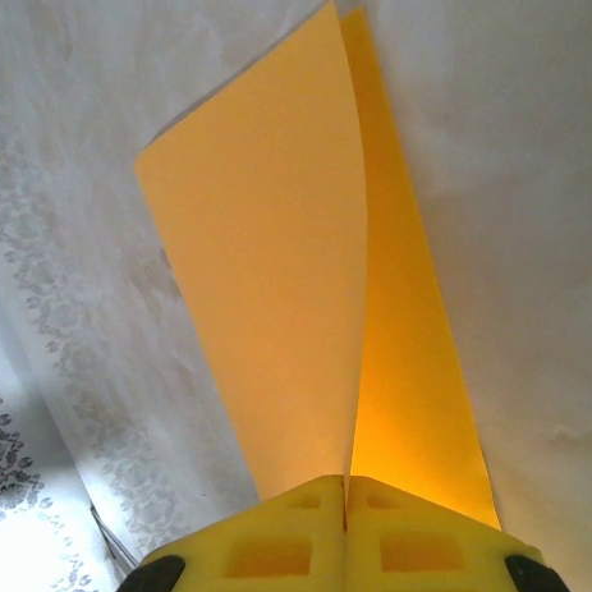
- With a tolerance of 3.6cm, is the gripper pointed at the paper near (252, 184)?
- no
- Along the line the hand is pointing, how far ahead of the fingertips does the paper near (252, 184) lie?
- 3.7cm
